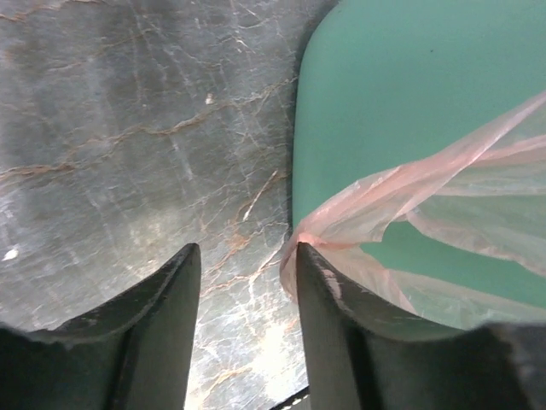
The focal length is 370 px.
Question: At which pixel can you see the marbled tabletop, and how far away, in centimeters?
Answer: (55, 128), 13.7 cm

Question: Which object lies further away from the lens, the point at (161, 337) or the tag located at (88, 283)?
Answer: Not in frame

